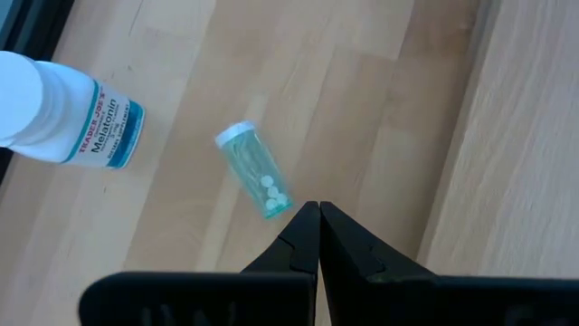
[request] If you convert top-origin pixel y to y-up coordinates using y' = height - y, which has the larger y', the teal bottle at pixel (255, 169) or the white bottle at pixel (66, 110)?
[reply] the white bottle
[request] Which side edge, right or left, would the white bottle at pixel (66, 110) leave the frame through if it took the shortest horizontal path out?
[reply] left
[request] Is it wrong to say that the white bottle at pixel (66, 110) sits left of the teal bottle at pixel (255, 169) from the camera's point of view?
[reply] no
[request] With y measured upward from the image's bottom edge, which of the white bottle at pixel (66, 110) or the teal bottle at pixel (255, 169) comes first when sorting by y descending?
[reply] the white bottle
